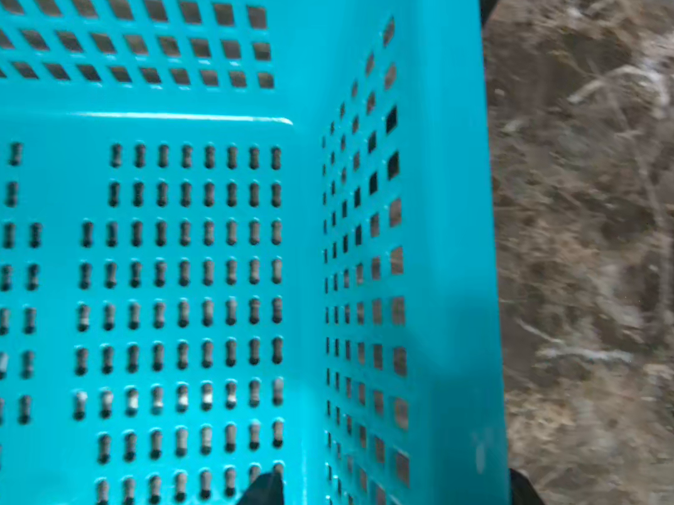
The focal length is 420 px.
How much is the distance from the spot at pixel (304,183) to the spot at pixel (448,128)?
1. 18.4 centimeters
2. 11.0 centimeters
2
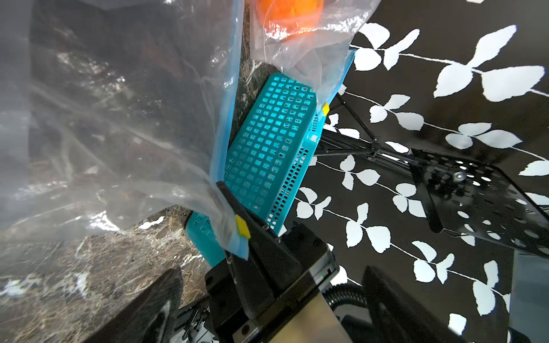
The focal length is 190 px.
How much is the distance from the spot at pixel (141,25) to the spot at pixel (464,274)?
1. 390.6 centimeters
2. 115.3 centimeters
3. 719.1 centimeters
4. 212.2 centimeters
2
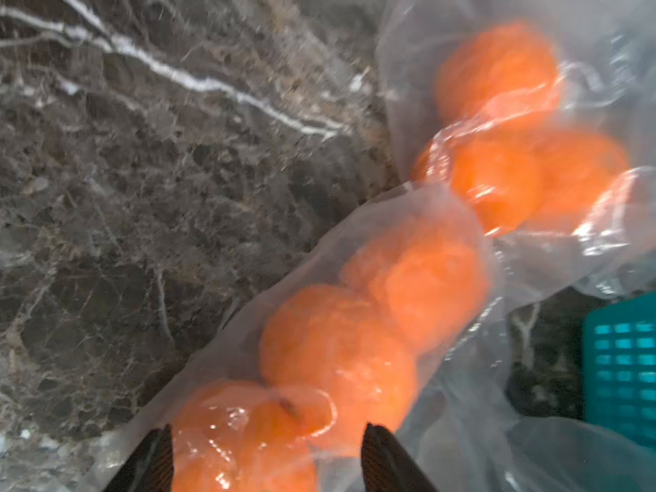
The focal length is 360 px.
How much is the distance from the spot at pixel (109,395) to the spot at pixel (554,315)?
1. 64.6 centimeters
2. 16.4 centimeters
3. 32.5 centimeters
3
